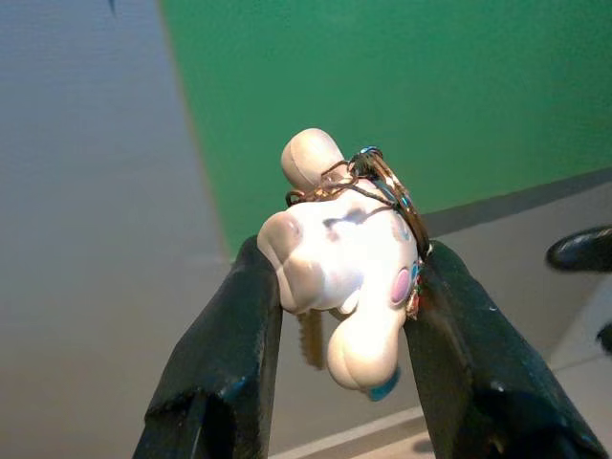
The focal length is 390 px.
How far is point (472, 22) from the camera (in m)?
0.292
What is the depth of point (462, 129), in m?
0.346
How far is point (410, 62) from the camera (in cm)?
29.6
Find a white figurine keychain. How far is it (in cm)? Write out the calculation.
Position in the image: (347, 249)
Edge pixels: (258, 236), (417, 283)
Size in pixels = sqrt((417 - 258)^2 + (283 - 236)^2) = 166 px
True size ≈ 3.6 cm
Depth = focal length * true size / size in pixels = 390 * 3.6 / 166 = 8.5 cm
